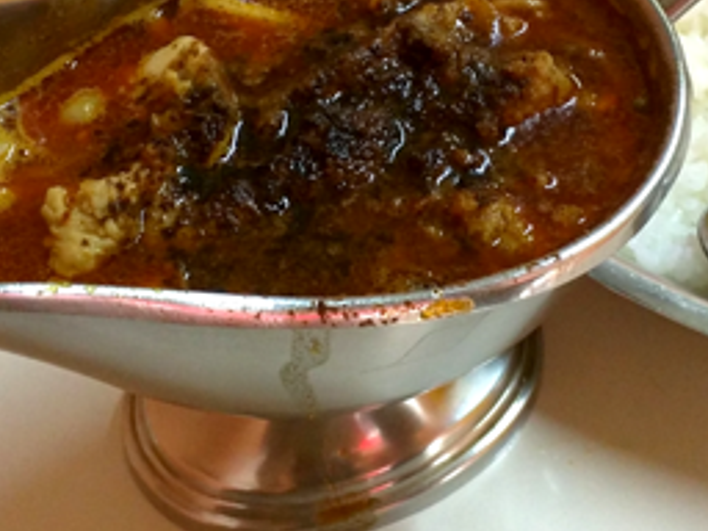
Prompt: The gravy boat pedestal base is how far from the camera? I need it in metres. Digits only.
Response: 0.255

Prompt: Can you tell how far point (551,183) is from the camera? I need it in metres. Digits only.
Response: 0.236

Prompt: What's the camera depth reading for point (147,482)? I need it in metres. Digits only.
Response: 0.259

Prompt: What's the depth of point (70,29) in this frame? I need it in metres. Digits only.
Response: 0.260

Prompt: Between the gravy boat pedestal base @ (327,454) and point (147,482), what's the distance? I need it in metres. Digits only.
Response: 0.035

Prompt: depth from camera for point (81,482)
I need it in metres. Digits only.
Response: 0.263

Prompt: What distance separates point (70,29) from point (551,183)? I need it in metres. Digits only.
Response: 0.096

